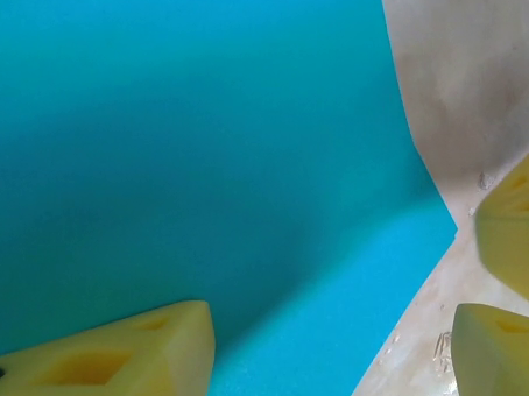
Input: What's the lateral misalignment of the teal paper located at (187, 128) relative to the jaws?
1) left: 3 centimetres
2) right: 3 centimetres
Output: 1
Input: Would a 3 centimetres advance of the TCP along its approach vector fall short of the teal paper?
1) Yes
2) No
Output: 2
